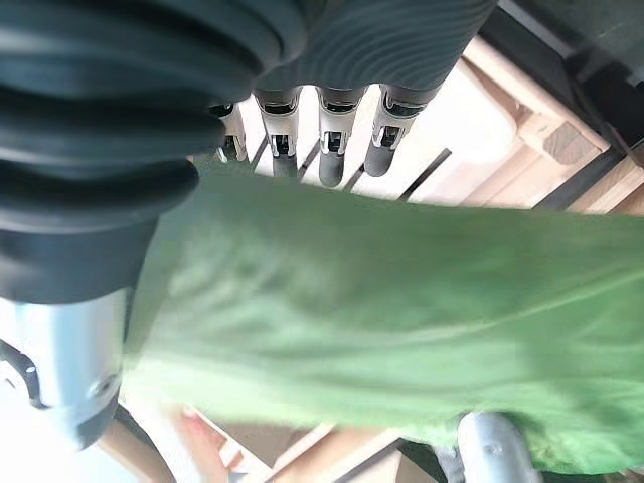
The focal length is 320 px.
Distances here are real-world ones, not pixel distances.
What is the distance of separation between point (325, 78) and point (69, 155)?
0.07 m

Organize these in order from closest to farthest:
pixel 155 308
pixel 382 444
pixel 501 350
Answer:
pixel 155 308, pixel 501 350, pixel 382 444

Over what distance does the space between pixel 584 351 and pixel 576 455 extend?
2.13 inches

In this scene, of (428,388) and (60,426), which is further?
(428,388)

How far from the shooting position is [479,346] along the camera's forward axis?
0.13 m

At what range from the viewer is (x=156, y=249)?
0.348 feet

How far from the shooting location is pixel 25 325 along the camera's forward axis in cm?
5.6

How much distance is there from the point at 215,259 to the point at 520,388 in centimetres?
14.0

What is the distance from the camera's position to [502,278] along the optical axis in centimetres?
12.8

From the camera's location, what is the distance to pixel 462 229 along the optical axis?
0.412 feet

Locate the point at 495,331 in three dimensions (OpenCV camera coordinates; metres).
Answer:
(0.077, 0.030, 0.130)

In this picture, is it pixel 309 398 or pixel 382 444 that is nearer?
pixel 309 398

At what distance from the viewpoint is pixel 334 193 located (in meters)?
0.11

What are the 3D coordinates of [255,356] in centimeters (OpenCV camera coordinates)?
(-1.8, 3.6, 11.7)

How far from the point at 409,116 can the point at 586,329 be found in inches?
4.52

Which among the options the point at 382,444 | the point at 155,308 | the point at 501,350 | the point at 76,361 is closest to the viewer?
the point at 76,361

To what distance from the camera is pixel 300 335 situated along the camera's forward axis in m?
0.12

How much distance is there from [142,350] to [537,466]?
16.6 centimetres

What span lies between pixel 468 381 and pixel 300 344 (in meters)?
0.08

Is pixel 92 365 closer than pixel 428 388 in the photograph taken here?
Yes

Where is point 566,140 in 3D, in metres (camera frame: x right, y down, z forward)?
(0.241, -0.108, 0.295)

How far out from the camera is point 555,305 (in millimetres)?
131

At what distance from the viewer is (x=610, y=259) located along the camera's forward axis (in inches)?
5.10
